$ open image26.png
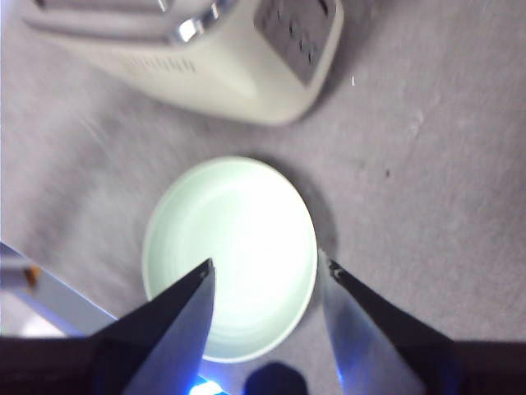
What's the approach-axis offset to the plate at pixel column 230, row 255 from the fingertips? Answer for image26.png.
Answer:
229 mm
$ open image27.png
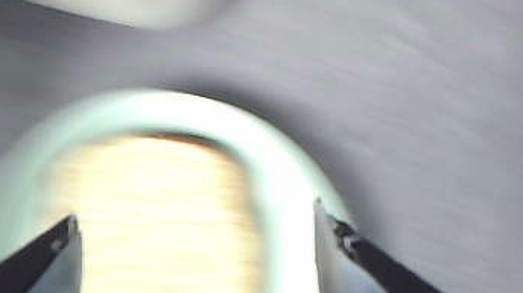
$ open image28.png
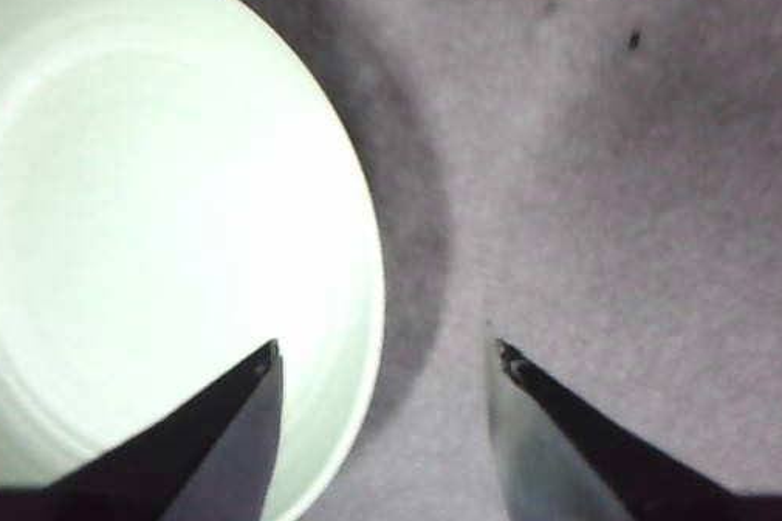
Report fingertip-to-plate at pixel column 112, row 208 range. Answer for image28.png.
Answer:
151 mm
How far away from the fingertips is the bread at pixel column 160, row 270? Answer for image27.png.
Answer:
217 mm
